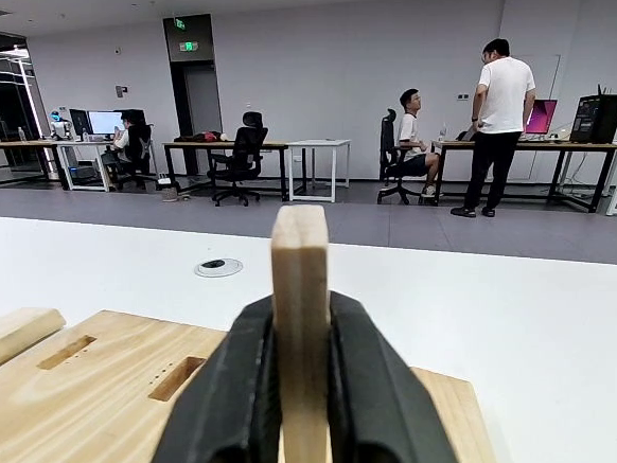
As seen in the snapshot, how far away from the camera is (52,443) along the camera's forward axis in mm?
119

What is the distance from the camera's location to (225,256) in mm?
360

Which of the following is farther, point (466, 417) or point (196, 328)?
point (196, 328)

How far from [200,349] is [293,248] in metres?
0.12

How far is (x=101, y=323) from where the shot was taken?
0.19m

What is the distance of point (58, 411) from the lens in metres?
0.13

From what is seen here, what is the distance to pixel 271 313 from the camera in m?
0.08

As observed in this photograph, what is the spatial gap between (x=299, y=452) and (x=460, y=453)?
75mm

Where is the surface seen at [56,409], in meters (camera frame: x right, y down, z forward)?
(-0.111, 0.078, 0.134)

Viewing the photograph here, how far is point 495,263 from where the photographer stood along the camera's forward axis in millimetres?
323

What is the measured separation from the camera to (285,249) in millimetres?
68

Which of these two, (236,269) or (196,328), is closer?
(196,328)

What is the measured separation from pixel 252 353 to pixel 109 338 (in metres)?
0.16

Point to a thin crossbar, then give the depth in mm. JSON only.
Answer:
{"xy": [300, 303], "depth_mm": 70}

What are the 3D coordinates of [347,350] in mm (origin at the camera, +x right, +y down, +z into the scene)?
(8, 25, 64)

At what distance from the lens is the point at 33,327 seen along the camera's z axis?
0.20 meters

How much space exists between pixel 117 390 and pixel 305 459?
10.8 cm

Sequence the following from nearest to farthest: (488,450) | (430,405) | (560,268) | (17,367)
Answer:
(430,405) → (488,450) → (17,367) → (560,268)
